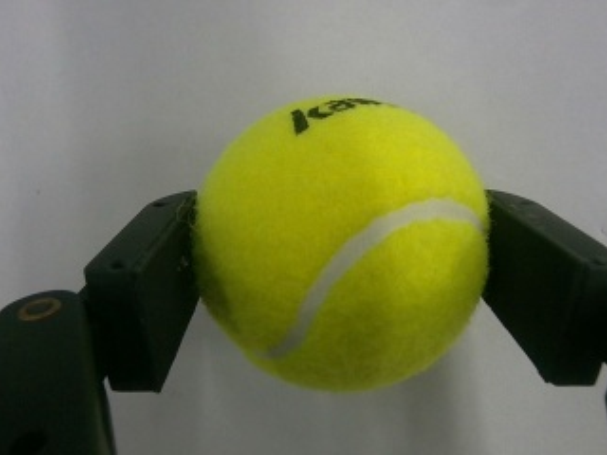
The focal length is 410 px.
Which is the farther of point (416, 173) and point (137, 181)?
point (137, 181)

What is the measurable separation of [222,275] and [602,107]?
0.134 metres

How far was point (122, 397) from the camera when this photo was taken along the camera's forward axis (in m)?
0.130

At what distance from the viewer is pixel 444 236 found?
0.064m

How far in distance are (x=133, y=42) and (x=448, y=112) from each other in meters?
0.107

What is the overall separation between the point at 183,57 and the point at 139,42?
16mm

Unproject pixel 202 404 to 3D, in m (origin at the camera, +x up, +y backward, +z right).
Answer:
(-0.055, -0.129, -0.032)

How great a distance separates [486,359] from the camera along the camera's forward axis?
4.99 inches

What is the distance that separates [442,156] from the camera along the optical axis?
69 millimetres

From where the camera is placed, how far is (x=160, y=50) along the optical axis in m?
0.137

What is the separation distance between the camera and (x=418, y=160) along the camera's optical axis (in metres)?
0.065

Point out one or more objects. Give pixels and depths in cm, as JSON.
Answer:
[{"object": "yellow tennis ball", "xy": [342, 241], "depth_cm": 6.1}]

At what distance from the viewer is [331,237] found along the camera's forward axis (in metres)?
0.061

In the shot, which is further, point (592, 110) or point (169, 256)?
point (592, 110)

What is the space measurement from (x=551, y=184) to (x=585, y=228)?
17mm

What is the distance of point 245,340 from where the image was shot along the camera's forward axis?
0.071 m

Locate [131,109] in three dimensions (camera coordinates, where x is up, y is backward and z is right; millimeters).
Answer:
(39, -136, -57)
